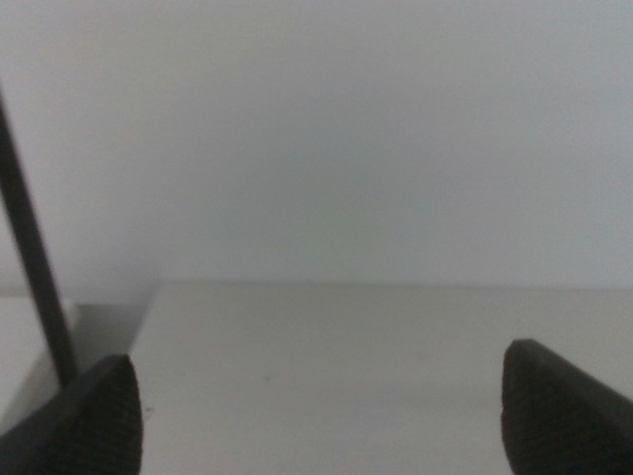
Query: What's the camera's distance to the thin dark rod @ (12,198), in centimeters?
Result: 45.0 cm
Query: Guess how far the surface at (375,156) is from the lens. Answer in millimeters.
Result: 619 mm
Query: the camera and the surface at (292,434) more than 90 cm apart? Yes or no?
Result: No
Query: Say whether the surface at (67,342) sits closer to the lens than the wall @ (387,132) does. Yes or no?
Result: Yes
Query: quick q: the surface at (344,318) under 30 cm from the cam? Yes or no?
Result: No
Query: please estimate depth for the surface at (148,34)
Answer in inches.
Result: 22.4 in
